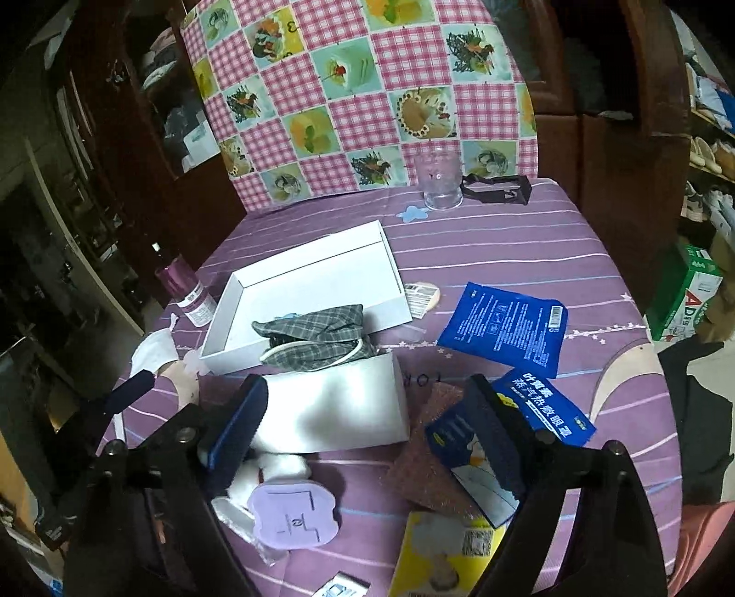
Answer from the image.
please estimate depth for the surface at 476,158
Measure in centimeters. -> About 50.5 centimeters
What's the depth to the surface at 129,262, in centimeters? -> About 120.1 centimeters
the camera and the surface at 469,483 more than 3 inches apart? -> Yes
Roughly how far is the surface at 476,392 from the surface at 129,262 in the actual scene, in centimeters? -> About 180.2 centimeters
